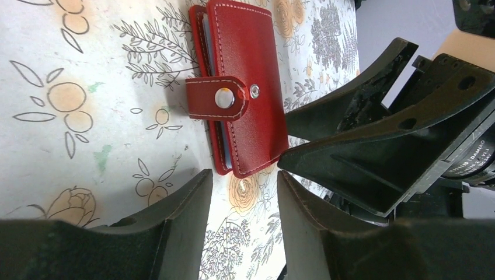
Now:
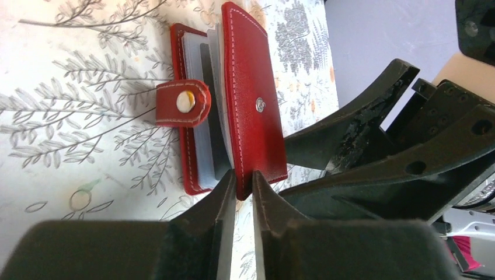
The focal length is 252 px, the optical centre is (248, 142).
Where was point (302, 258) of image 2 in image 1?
on the gripper
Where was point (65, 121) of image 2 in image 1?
[158, 52]
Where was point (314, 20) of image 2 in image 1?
[345, 24]
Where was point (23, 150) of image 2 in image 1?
[133, 65]
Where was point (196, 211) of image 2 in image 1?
on the gripper
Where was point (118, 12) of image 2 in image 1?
out of view
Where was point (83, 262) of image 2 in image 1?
on the gripper
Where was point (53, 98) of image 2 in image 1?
[154, 33]
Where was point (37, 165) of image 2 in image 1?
[139, 80]
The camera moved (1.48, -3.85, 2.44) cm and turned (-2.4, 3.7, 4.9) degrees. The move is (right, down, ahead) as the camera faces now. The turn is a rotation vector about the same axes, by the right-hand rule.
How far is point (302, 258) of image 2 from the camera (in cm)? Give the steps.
In image 1: it moves with the camera, so can't triangulate
Depth by eye: about 3.1 cm
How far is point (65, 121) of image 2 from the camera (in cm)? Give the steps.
In image 1: (158, 52)
Lens distortion: small
Corrected for the turn = (158, 52) rotated by (2.4, -3.7, -4.9) degrees = (129, 46)
Parallax in y = 46 - 121 = -75 px
Pixels from centre = 46 - 142 = -96 px
Depth = (focal length * move down - pixels from centre * move ahead) / parallax = (252 * (-3.85) - (-96) * 2.44) / (-75) = (-970.2 - (-234.24)) / (-75) = -735.96 / (-75) = 9.8 cm
